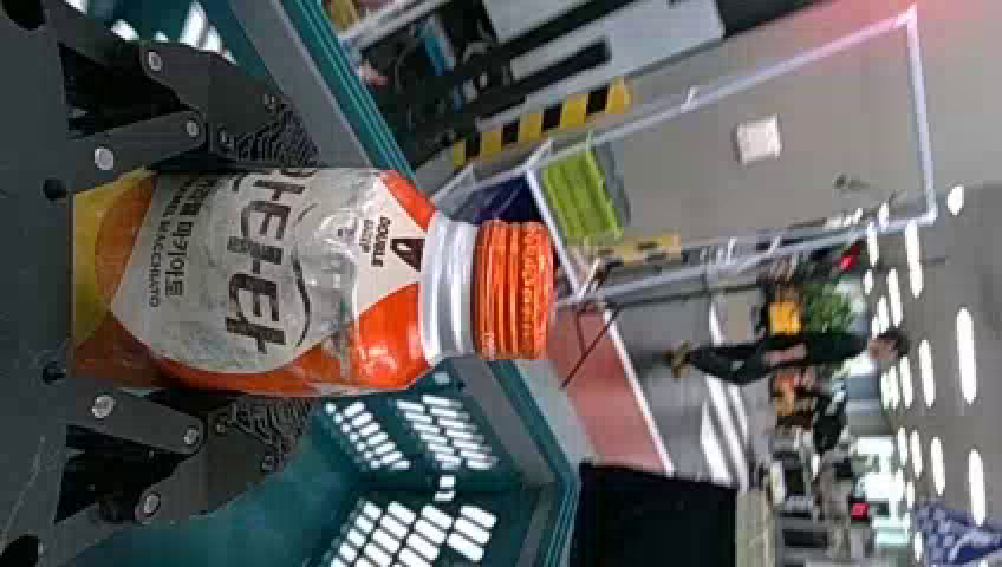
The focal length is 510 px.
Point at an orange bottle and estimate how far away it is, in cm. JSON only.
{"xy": [287, 282], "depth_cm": 12.3}
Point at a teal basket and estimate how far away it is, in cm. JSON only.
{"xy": [428, 478], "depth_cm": 47.7}
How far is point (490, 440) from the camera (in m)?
0.41
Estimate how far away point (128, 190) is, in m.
0.14
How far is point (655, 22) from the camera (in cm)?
171.0
